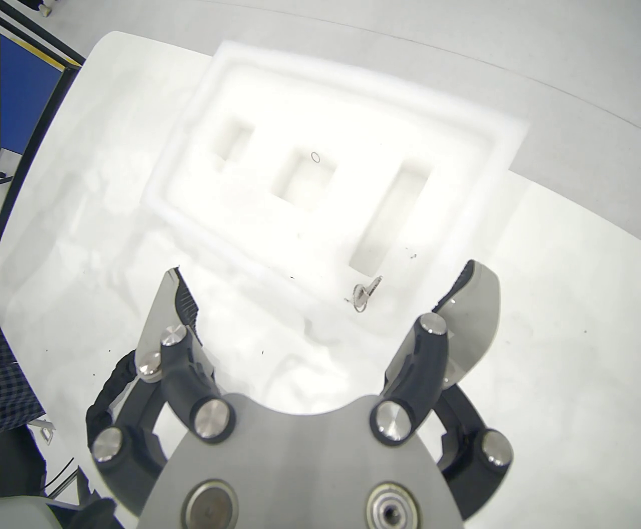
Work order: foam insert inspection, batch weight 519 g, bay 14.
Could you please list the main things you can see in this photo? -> A robot gripper, a white tray with recesses, a small ring, a small shiny metallic object and a white table are in view.
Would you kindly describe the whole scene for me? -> A two-fingered gripper reaches over a white table that holds a white tray with three rectangular recesses. A small ring lies by the middle recess, and a small shiny metallic object sits near the longest recess. A pale floor is visible beyond the table, with a blue panel at the left edge.
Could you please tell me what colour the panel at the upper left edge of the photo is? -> It is blue.
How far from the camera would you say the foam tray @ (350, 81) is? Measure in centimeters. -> 19.8 centimetres
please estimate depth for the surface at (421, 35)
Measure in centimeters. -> 86.9 centimetres
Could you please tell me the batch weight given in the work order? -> 519 g
